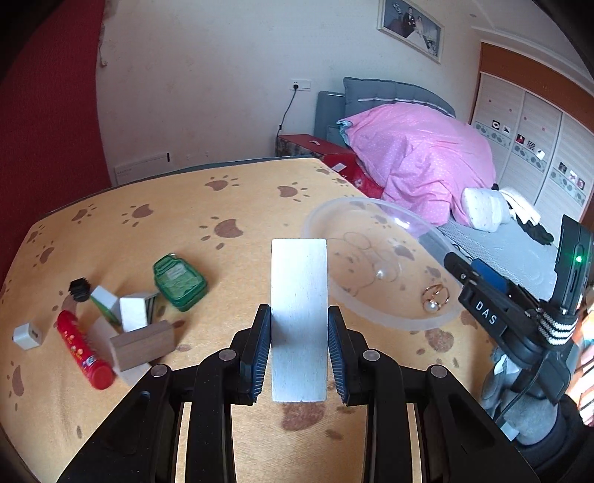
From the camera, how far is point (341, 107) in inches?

Close to 57.1 inches.

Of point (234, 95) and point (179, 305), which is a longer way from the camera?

Point (234, 95) lies farther out.

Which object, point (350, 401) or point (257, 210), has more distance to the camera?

That's point (257, 210).

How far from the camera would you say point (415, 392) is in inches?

Roughly 2.4 inches from the viewpoint.

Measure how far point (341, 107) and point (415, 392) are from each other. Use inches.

Approximately 71.6 inches.

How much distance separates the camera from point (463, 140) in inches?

44.0 inches, roughly.

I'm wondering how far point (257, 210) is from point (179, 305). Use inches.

Estimated: 7.7 inches.

